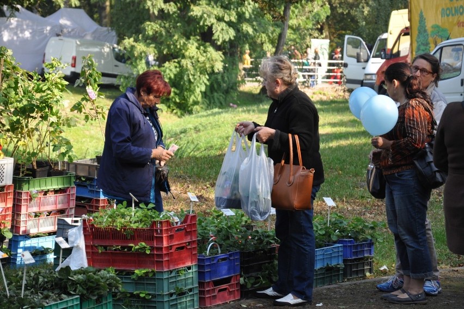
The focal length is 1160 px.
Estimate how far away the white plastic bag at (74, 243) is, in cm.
802.3
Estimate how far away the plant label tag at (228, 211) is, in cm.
932.8
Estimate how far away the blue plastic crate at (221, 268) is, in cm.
880.5
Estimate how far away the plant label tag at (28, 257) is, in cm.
663.2
